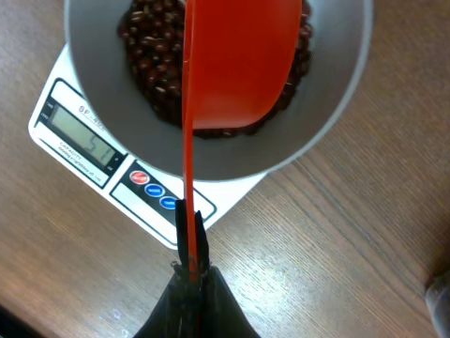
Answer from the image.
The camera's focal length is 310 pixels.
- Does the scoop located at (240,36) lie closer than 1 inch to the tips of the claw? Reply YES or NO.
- NO
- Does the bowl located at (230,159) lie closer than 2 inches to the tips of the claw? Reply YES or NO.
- NO
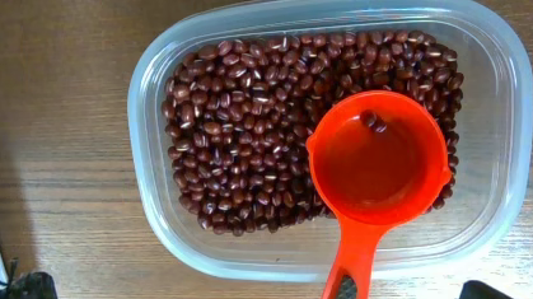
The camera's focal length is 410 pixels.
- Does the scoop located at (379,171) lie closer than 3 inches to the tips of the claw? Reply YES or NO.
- NO
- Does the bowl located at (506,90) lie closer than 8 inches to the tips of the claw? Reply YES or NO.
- YES
